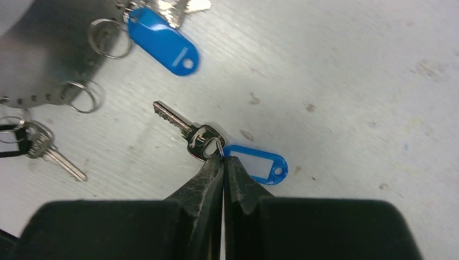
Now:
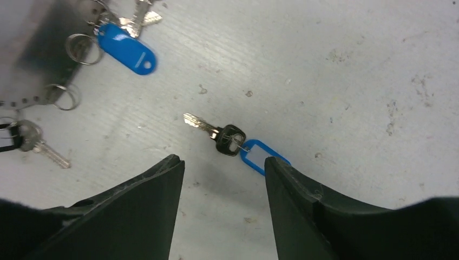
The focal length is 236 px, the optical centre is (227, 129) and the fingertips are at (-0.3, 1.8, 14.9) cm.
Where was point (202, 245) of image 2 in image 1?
out of view
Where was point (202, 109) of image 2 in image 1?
[251, 122]
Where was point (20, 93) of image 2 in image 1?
[28, 89]
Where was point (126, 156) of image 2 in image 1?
[154, 172]
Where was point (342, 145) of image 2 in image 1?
[415, 178]
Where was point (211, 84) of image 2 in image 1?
[266, 93]
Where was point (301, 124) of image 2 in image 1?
[368, 149]
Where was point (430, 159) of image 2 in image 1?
out of view
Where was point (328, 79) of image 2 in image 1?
[410, 96]
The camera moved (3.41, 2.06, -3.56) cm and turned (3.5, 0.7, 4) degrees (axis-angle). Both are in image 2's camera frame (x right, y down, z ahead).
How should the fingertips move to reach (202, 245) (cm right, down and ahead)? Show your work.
Same point in image 1: out of view, so can't triangulate
Depth ≈ 20.7 cm
Right of the camera = (x - centre x) × depth / focal length = (202 - 227) × 20.7 / 236 = -2.2 cm
Down from the camera = (y - centre y) × depth / focal length = (245 - 129) × 20.7 / 236 = 10.2 cm
From the fingertips = (right, down, depth) - fingertips = (-2.2, 10.2, 20.7) - (-0.3, 1.8, 14.9) = (-1.9, 8.4, 5.8) cm
Between the fingers? no
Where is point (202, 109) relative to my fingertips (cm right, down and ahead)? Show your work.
Same point in image 1: (251, 122)
Lens distortion: small
With the camera's turn undone = (251, 122) rotated by (-3.5, -0.7, -4) degrees = (248, 135)
Shift in x = 248 - 202 = 46 px
Pixels from centre = 248 - 227 = 21 px
Depth = (focal length × move right - pixels from centre × move ahead) / shift = (236 × 3.41 - 21 × (-3.56)) / 46 = (804.76 - (-74.76)) / 46 = 879.52 / 46 = 19.1 cm
Right of the camera = (x - centre x) × depth / focal length = (202 - 227) × 19.1 / 236 = -2.0 cm
Down from the camera = (y - centre y) × depth / focal length = (109 - 129) × 19.1 / 236 = -1.6 cm
From the fingertips = (right, down, depth) - fingertips = (-2.0, -1.6, 19.1) - (-0.3, 1.8, 14.9) = (-1.7, -3.4, 4.2) cm
Between the fingers? no
